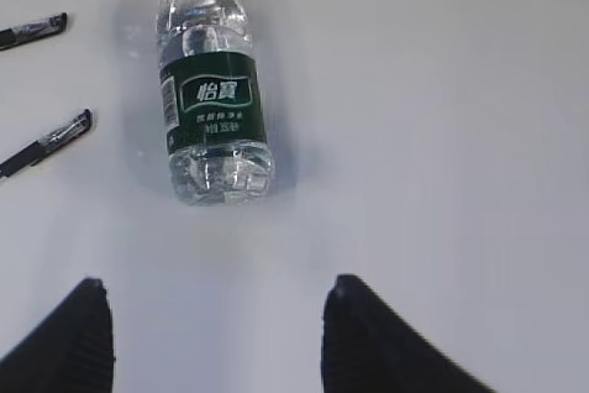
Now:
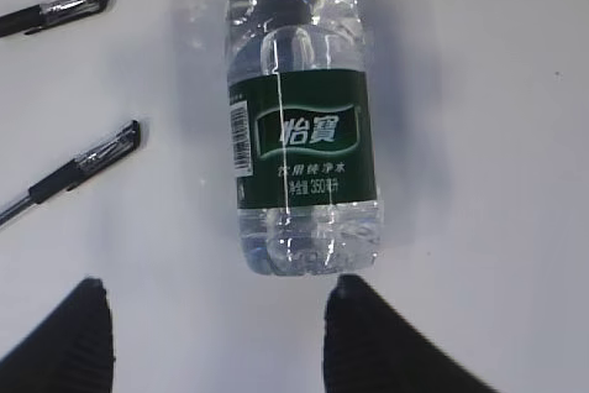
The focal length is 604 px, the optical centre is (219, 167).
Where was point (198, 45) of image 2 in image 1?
[135, 55]
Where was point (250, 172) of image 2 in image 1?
[177, 124]
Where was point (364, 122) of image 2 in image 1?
[255, 90]
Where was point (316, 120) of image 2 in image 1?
[222, 84]
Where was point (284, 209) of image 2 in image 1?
[202, 144]
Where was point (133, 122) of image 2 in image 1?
[86, 111]
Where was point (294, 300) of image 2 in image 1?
[212, 237]
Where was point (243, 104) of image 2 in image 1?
[171, 78]
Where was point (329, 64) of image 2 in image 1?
[228, 49]
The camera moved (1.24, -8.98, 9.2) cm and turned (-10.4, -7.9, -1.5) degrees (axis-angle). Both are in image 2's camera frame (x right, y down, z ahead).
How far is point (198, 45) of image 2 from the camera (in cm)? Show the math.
Same point in image 1: (135, 55)
Lens distortion: small
Corrected for the turn = (135, 55) rotated by (10.4, 7.9, 1.5) degrees = (221, -63)
Parallax in y = -63 − 45 = -108 px
Pixels from centre = -63 − 167 = -230 px
Depth = (focal length × move down − pixels from centre × move ahead) / parallax = (604 × (-8.98) − (-230) × 9.2) / (-108) = (-5423.92 − (-2116)) / (-108) = -3307.92 / (-108) = 30.6 cm
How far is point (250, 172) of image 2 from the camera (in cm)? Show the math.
Same point in image 1: (177, 124)
Lens distortion: small
Corrected for the turn = (177, 124) rotated by (10.4, 7.9, 1.5) degrees = (263, 11)
Parallax in y = 11 − 172 = -161 px
Pixels from centre = 11 − 167 = -156 px
Depth = (focal length × move down − pixels from centre × move ahead) / parallax = (604 × (-8.98) − (-156) × 9.2) / (-161) = (-5423.92 − (-1435.2)) / (-161) = -3988.72 / (-161) = 24.8 cm
